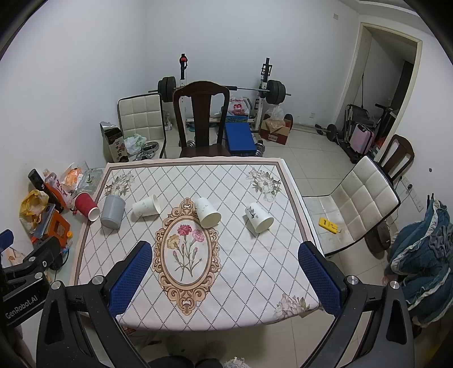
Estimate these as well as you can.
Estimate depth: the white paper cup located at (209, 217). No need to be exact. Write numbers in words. Fifty-four centimetres
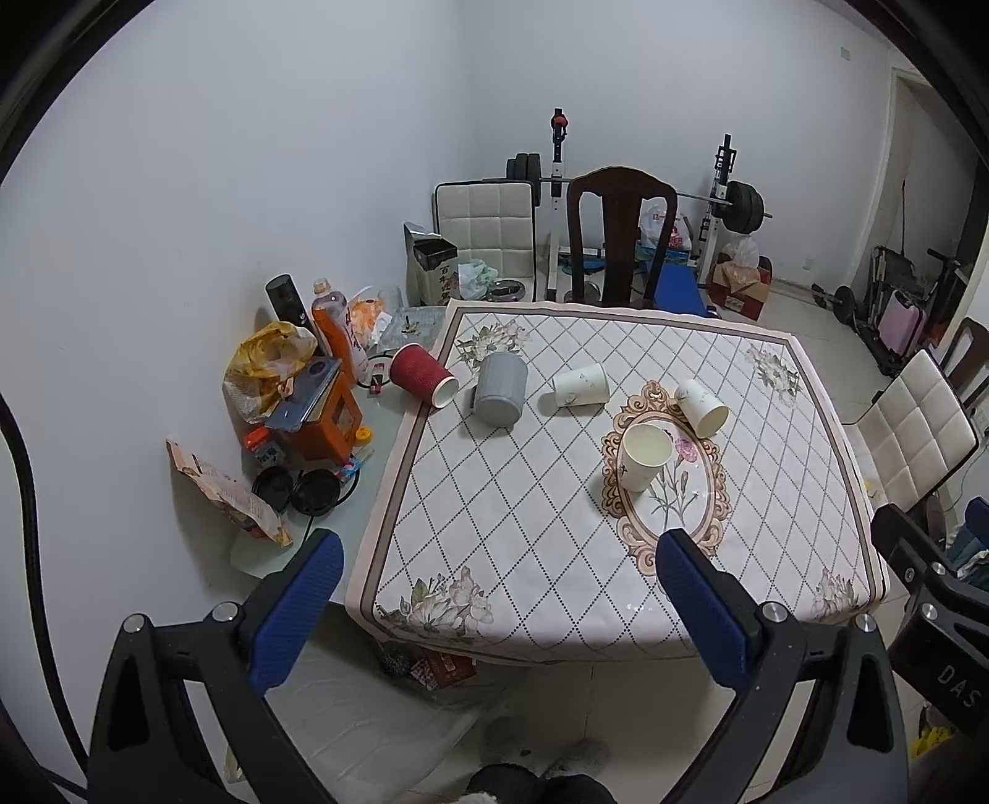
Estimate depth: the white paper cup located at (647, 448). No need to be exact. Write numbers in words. Forty-nine centimetres
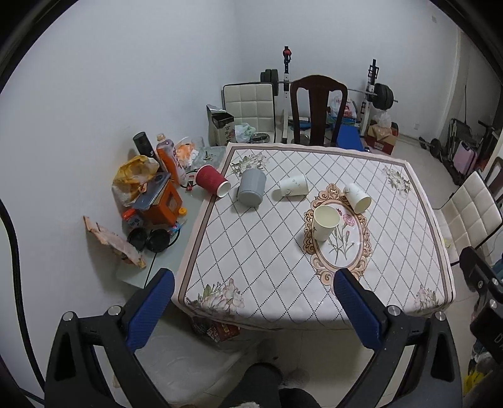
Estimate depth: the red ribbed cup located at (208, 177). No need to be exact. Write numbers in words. Sixty-three centimetres
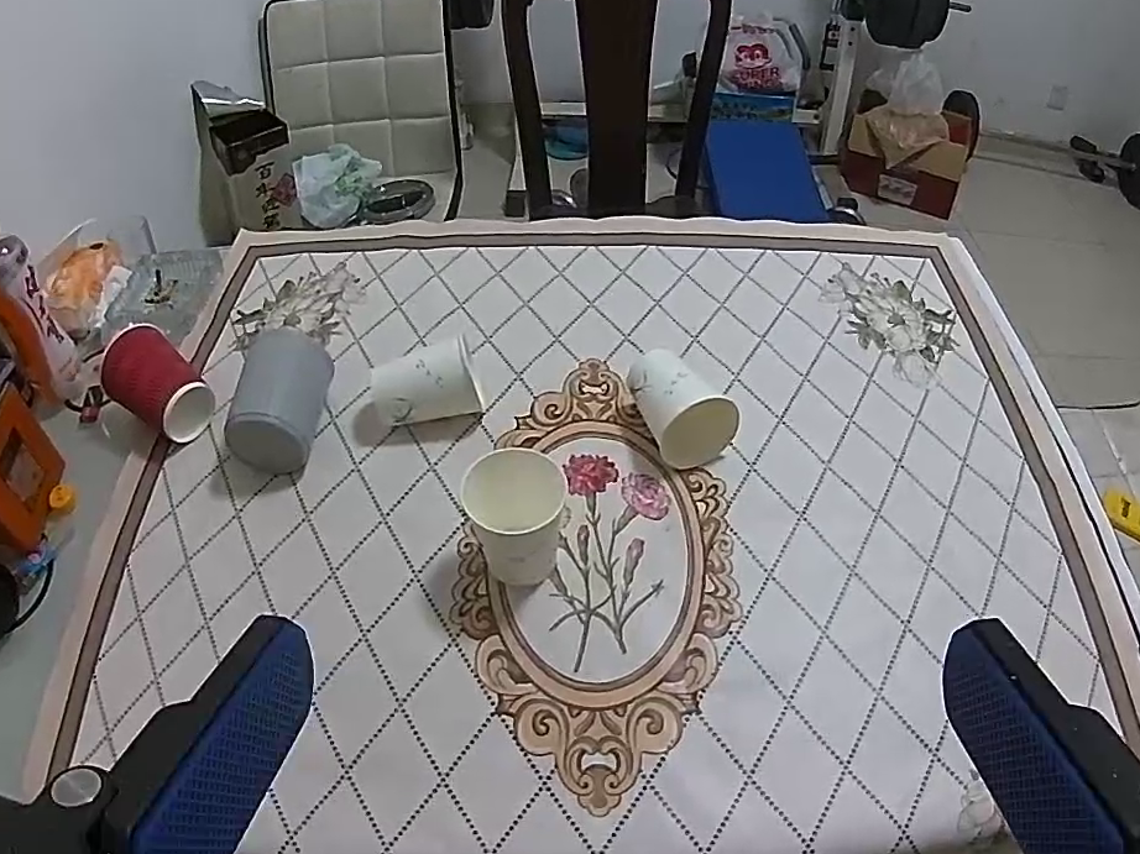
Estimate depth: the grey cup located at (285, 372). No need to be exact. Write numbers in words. Fifty-nine centimetres
